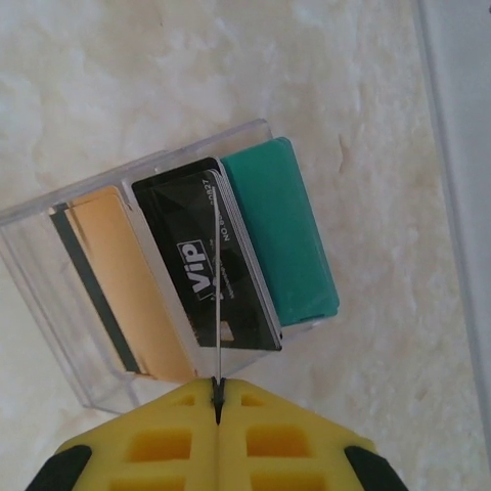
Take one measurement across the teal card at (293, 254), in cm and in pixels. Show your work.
Physical size: about 8.8 cm
Edges: (254, 146), (317, 319)
Apparent size = sqrt((317 - 254)^2 + (319 - 146)^2) = 184 px
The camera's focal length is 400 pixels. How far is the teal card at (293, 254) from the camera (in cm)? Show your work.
Distance = focal length * physical size / apparent size = 400 * 8.8 / 184 = 19.1 cm
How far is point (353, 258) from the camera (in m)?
0.301
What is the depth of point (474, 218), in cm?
37.6
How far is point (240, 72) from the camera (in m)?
0.242
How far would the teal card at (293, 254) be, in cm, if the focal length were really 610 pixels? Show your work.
Distance = focal length * physical size / apparent size = 610 * 8.8 / 184 = 29.2 cm
